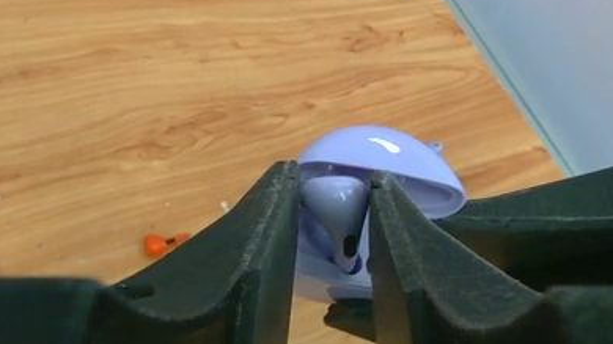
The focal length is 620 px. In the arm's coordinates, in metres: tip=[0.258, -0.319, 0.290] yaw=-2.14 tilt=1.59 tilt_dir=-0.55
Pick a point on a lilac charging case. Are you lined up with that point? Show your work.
Lilac charging case: pixel (357, 150)
Spot straight below the gripper: (330, 183)
Offset right in the picture ≈ 0.005 m
Offset up in the picture ≈ 0.008 m
Picture right, in the arm's axes = (cos(yaw), sin(yaw)) = (cos(-2.14), sin(-2.14)) = (-0.539, -0.842)
Picture up, in the arm's axes = (-sin(yaw), cos(yaw)) = (0.842, -0.539)
Move = offset right · picture right + offset up · picture up = 0.005 · (-0.539, -0.842) + 0.008 · (0.842, -0.539) = (0.004, -0.009) m
Target = tip + move = (0.258, -0.319) + (0.004, -0.009) = (0.262, -0.328) m
Distance to move = √(0.004² + (-0.009)²) = 0.010 m
Lined up (within 0.02 m)? 0.010 < 0.02, so yes
